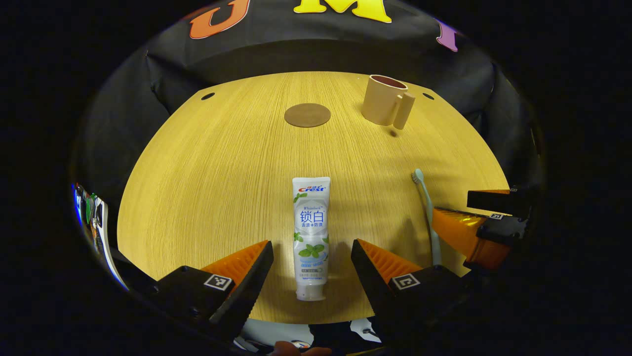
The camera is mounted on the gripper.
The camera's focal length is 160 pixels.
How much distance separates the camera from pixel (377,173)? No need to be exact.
20 cm
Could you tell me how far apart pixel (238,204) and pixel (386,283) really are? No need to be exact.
18 cm
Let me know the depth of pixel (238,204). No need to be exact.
18 cm
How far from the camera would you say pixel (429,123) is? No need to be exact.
27 cm
